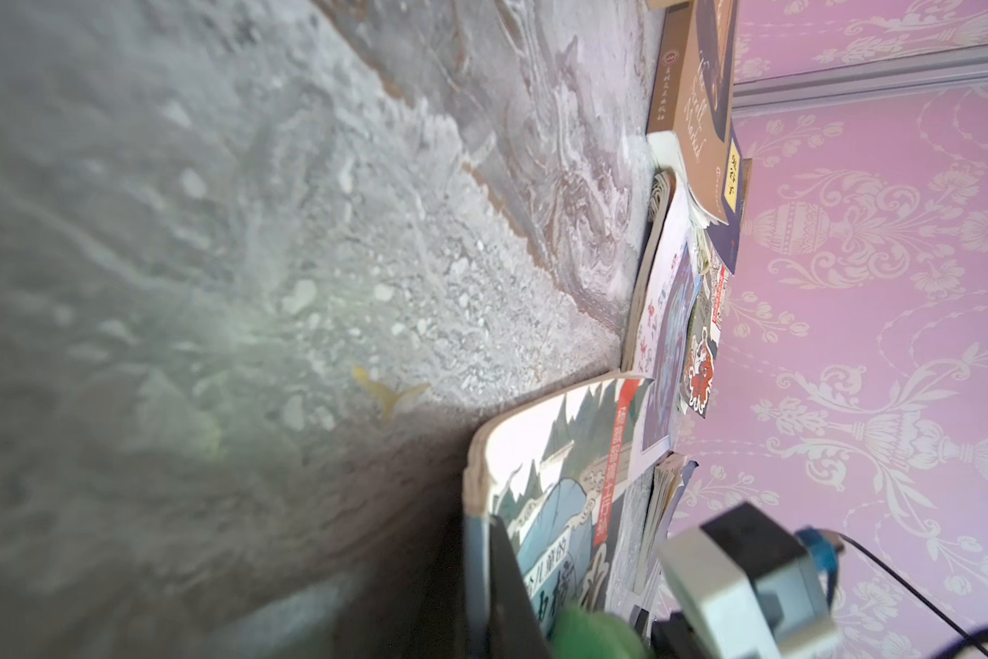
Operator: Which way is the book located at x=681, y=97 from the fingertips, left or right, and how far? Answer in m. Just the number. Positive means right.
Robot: 0.107
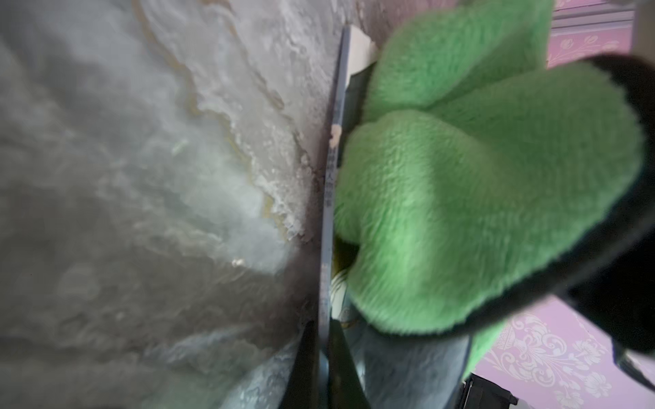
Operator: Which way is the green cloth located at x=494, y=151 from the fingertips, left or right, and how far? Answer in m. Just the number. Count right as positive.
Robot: 0.051
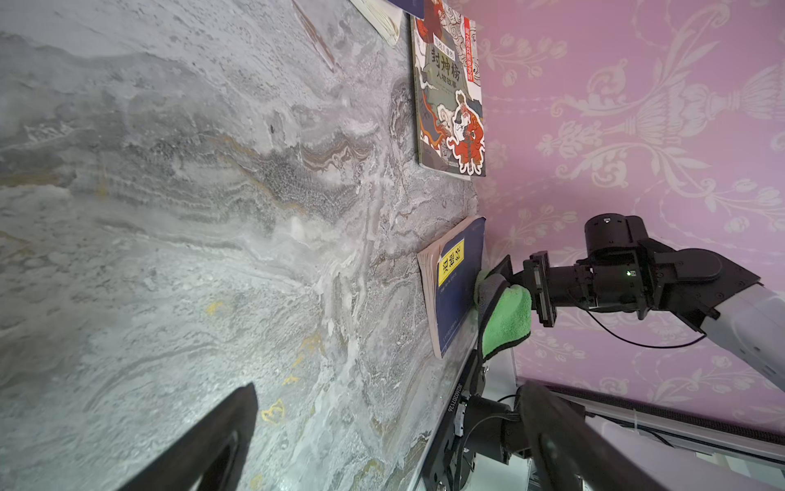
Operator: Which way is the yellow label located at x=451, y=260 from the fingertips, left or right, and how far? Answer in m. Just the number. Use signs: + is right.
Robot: 0.089
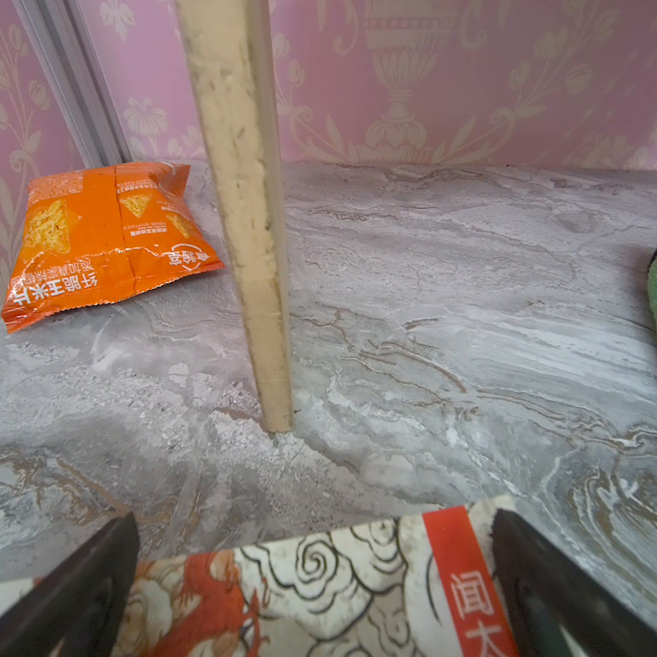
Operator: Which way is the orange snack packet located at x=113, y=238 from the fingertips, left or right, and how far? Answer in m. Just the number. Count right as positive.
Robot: -0.128
